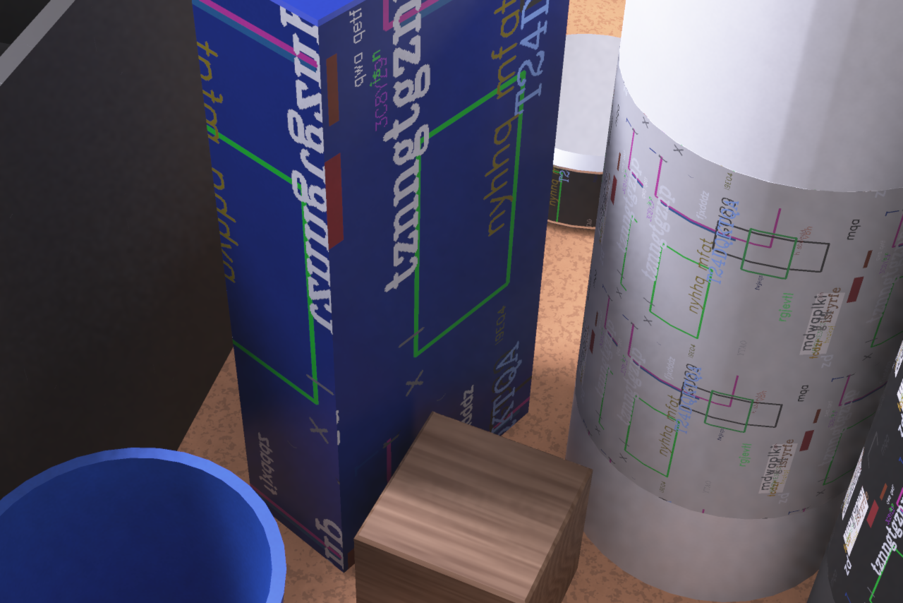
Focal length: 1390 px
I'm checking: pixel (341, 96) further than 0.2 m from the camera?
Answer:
Yes
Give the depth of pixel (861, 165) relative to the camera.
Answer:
0.290 m
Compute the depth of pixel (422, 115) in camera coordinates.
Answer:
0.319 m
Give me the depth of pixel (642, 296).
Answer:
0.341 m
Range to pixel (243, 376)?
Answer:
0.382 m
